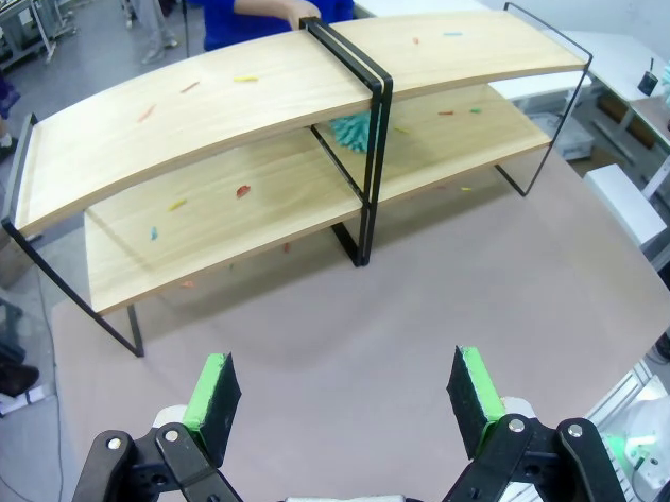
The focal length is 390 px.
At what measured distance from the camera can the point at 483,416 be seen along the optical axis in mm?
96

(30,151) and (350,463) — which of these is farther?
(350,463)

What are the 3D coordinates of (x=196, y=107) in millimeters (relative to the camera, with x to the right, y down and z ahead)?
(-147, -154, 376)

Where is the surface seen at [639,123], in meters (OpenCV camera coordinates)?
(2.165, -0.918, 2.020)

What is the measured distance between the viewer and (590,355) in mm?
573

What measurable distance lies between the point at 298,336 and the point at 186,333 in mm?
189

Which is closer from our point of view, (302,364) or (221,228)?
(221,228)

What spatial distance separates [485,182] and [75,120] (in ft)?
2.49

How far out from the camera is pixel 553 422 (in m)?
0.51

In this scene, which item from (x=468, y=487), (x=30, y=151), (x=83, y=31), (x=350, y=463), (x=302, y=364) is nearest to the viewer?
(x=468, y=487)

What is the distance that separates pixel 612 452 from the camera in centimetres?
58.2

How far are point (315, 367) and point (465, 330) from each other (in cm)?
25.2

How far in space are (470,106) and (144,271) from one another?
0.63 metres

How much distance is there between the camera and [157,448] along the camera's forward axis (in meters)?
0.09

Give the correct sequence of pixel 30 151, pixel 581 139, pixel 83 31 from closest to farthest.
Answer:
pixel 30 151
pixel 581 139
pixel 83 31

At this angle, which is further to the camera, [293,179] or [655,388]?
[655,388]

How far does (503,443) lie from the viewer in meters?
0.08

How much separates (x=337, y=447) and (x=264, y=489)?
0.12m

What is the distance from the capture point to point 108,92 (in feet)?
1.32

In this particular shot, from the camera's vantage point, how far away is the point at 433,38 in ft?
1.55

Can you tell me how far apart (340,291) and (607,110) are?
277.0 centimetres

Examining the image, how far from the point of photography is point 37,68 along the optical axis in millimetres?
2455

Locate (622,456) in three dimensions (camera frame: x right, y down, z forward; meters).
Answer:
(0.619, 0.439, 0.573)
